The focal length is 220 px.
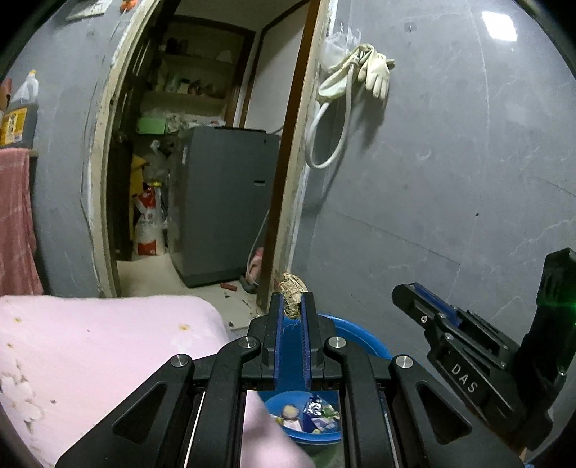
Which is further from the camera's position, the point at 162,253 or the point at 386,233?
the point at 162,253

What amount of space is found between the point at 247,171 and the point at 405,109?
80.6 cm

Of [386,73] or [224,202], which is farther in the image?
[224,202]

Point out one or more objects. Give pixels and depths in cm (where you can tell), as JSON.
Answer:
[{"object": "grey appliance", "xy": [223, 201], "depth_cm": 106.5}, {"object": "basin", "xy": [360, 336]}, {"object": "pink flowered tablecloth", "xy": [100, 345]}]

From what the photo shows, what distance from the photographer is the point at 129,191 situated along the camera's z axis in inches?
44.59

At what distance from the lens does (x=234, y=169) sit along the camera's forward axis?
1.039m

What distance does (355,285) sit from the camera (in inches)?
30.65

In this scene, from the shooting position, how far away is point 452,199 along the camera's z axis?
1.556ft

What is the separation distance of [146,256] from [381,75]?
168.6cm

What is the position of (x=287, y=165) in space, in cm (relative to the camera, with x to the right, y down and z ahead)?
(-0.9, -30.6, 84.5)

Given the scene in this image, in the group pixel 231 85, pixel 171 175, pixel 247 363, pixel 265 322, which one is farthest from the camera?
pixel 231 85

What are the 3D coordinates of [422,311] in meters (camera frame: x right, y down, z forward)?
(0.093, 0.049, 0.129)

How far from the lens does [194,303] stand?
28.8 centimetres

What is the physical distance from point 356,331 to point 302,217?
570mm

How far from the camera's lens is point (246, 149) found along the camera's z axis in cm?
103.9

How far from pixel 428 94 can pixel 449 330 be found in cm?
70.9

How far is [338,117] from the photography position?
2.452ft

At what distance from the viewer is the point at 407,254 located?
0.606m
